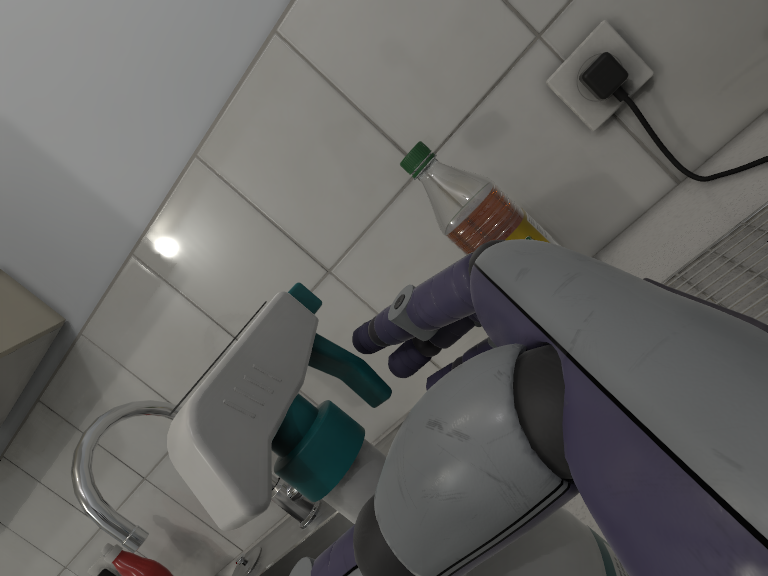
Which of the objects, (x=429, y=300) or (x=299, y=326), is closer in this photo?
(x=429, y=300)

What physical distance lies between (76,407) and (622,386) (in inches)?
40.09

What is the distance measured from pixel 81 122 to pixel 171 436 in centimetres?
68.7

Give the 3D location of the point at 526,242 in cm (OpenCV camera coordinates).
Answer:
(3.9, -1.2, 11.9)

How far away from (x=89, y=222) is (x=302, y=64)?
429 millimetres

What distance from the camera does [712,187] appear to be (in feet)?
1.604

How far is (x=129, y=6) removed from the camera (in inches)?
22.74

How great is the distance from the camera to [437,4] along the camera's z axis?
0.520 meters

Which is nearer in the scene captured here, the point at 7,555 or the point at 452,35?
the point at 452,35

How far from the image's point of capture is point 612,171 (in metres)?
0.556

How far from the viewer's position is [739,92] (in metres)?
0.506

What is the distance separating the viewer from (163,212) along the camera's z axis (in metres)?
0.669

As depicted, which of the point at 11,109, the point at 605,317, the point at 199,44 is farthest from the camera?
the point at 11,109

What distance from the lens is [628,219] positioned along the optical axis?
0.573 metres

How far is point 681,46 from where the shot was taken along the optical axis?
19.66 inches

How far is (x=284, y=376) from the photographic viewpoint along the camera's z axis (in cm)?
16.6

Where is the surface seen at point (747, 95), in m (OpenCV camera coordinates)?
(0.418, -0.221, 0.506)

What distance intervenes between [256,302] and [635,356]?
0.679m

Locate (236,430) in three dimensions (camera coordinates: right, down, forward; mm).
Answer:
(-48, 46, 143)

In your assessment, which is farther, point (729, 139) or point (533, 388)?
point (729, 139)

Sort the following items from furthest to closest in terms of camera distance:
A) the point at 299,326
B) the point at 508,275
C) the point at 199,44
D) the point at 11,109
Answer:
1. the point at 11,109
2. the point at 199,44
3. the point at 299,326
4. the point at 508,275

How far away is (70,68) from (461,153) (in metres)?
0.559

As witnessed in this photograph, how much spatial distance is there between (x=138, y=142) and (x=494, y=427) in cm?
71.8
